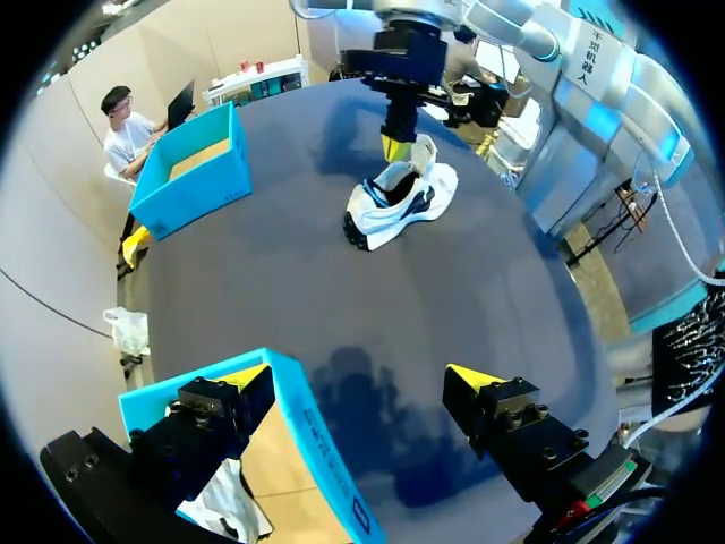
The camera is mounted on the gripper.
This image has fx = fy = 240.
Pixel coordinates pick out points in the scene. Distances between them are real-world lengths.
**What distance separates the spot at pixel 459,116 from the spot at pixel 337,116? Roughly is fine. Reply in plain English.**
It's about 2.00 metres.

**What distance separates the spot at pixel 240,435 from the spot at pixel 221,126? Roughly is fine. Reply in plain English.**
It's about 0.88 metres.

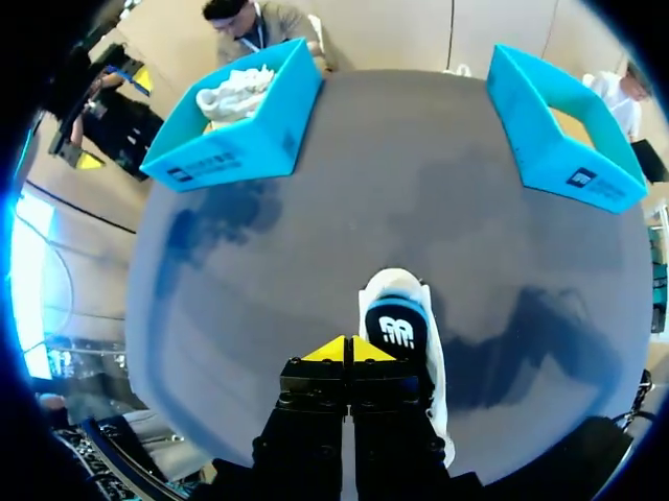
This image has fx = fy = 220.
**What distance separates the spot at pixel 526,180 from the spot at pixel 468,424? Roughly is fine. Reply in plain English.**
It's about 0.40 metres.

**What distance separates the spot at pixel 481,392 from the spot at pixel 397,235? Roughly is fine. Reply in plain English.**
It's about 0.27 metres.

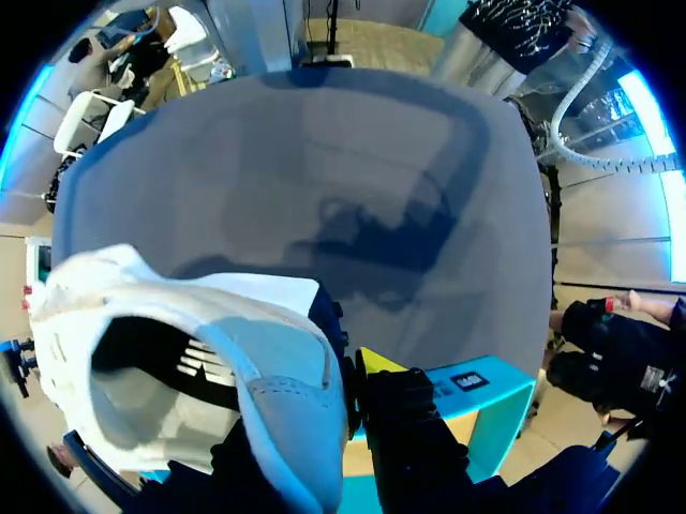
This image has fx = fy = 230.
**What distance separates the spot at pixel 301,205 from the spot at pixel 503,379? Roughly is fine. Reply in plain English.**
It's about 0.45 metres.

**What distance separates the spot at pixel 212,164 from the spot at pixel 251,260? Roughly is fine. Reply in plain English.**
It's about 0.20 metres.

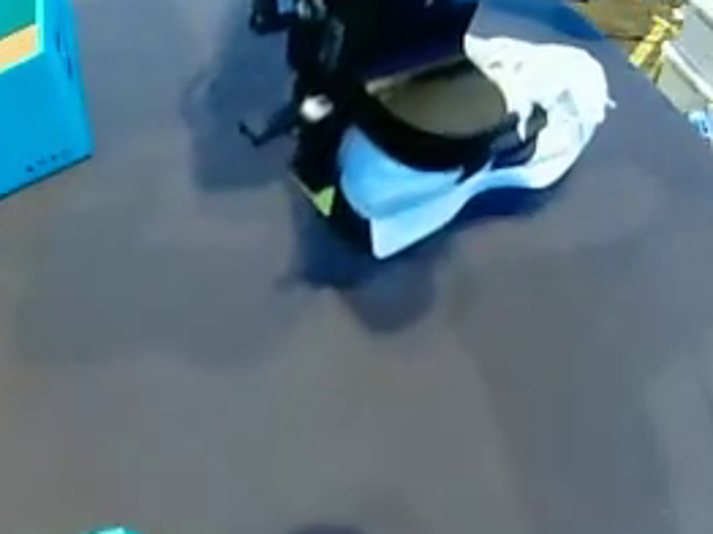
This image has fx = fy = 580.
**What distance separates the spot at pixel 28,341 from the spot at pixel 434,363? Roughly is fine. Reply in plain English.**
It's about 0.33 metres.

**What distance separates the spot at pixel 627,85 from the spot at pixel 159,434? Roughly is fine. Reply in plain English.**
It's about 0.63 metres.

